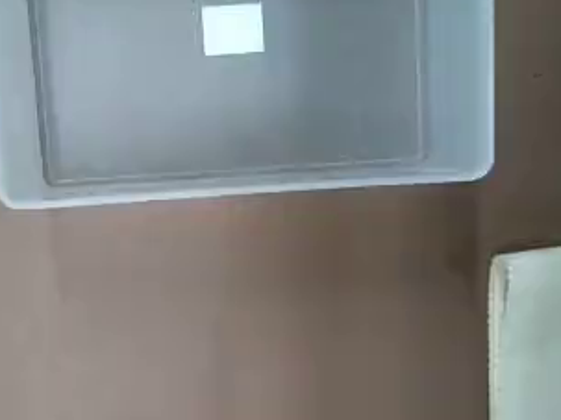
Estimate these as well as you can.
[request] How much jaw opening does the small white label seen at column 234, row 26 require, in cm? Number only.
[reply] 4.6
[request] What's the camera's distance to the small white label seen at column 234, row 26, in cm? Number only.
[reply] 54.2
